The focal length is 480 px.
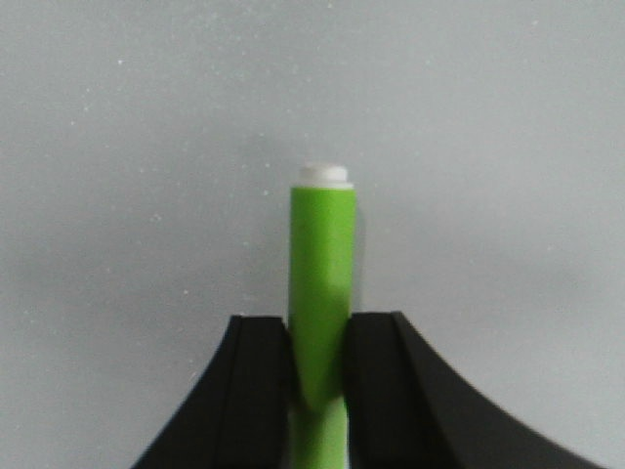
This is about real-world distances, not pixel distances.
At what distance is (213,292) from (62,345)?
4.6cm

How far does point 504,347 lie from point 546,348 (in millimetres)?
11

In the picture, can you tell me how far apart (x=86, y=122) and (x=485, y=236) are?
0.11 meters

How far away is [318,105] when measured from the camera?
0.13 meters

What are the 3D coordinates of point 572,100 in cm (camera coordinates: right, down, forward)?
(6.8, -3.2, 12.6)

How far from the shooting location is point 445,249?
0.431ft

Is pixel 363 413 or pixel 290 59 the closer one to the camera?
pixel 363 413

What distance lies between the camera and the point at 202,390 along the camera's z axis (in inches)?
3.45

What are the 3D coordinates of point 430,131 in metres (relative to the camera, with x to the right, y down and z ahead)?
(0.032, -0.024, 0.128)

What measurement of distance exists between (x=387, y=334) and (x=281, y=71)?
72mm

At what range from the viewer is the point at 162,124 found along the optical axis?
130mm

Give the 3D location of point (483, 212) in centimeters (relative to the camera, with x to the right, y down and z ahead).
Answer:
(4.7, -0.3, 13.0)

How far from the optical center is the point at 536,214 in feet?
0.42

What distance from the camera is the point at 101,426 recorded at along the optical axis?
14.1 centimetres

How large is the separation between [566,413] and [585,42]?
10.0 cm

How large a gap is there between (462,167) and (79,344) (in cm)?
11.7

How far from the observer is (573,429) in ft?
0.45

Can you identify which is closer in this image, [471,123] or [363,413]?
[363,413]

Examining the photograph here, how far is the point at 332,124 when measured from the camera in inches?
5.06

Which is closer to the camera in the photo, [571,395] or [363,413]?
[363,413]

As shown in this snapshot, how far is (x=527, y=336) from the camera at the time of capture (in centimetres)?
13.3
